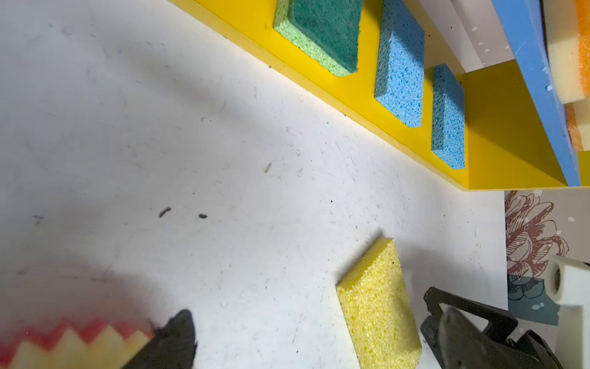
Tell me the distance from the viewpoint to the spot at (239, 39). 17.5cm
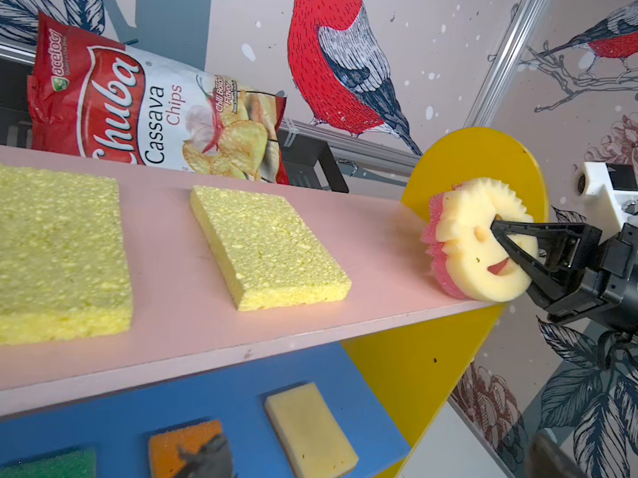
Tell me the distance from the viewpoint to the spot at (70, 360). 15.7cm
